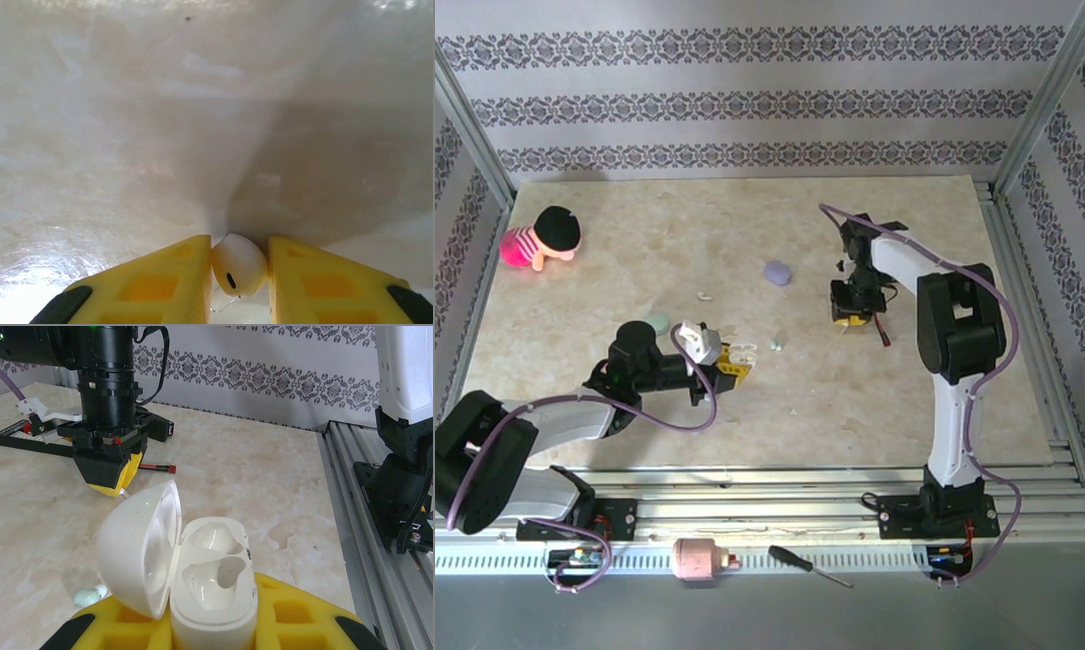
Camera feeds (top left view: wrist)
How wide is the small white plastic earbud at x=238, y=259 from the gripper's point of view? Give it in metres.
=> Approximately 0.014 m.
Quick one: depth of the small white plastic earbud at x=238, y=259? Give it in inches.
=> 3.3 in from the camera.
